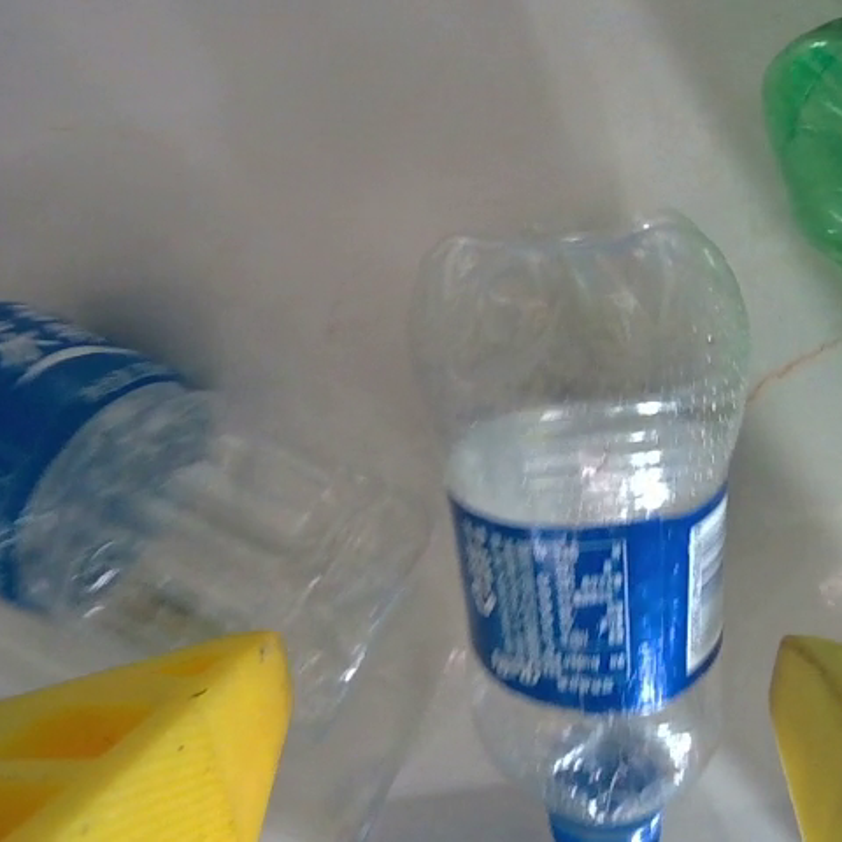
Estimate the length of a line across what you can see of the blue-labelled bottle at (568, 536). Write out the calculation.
Physical span ≈ 5.0 cm
Edges: (458, 549), (725, 520)
Span in pixels = √((725 - 458)² + (549 - 520)²) = 269 px
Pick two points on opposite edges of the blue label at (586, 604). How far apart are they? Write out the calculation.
Physical span ≈ 4.9 cm
Edges: (469, 609), (720, 599)
Span in pixels = √((720 - 469)² + (609 - 599)²) = 251 px
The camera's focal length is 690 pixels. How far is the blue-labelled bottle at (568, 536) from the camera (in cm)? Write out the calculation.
Distance = focal length · physical span / span in pixels = 690 · 5.0 / 269 = 12.8 cm
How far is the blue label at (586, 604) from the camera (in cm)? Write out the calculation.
Distance = focal length · physical span / span in pixels = 690 · 4.9 / 251 = 13.5 cm
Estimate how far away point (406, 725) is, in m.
0.21
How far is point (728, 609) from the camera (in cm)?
18.2
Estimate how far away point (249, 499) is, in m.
0.20
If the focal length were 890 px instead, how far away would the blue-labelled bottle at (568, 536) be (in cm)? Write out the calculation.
Distance = focal length · physical span / span in pixels = 890 · 5.0 / 269 = 16.5 cm
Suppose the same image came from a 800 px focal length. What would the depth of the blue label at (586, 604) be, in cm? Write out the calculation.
Distance = focal length · physical span / span in pixels = 800 · 4.9 / 251 = 15.6 cm
